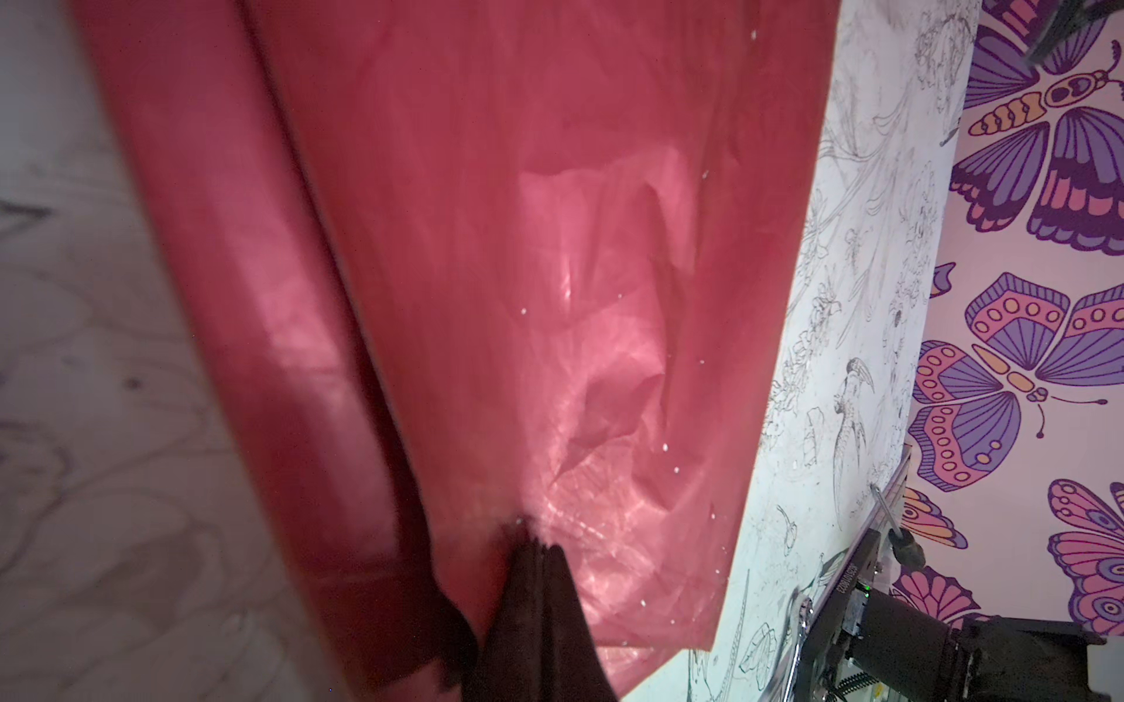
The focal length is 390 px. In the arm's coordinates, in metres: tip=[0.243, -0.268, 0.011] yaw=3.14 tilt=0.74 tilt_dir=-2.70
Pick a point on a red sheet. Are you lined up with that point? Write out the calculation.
Red sheet: at (559, 162)
Where the gripper would land, going straight down: (525, 561)
Error right in the picture ≈ 0.004 m
Error up in the picture ≈ 0.086 m
Picture right, in the arm's axes = (cos(yaw), sin(yaw)) = (cos(3.14), sin(3.14)) = (-1.000, 0.002)
Picture up, in the arm's axes = (-sin(yaw), cos(yaw)) = (-0.002, -1.000)
Move = error right * picture right + error up * picture up = 0.004 * (-1.000, 0.002) + 0.086 * (-0.002, -1.000) = (-0.004, -0.086) m
Target = tip + move = (0.243, -0.268) + (-0.004, -0.086) = (0.239, -0.354) m
Distance to move = sqrt((-0.004)^2 + (-0.086)^2) = 0.086 m
Lined up (within 0.02 m)? 0.086 >= 0.02, so no
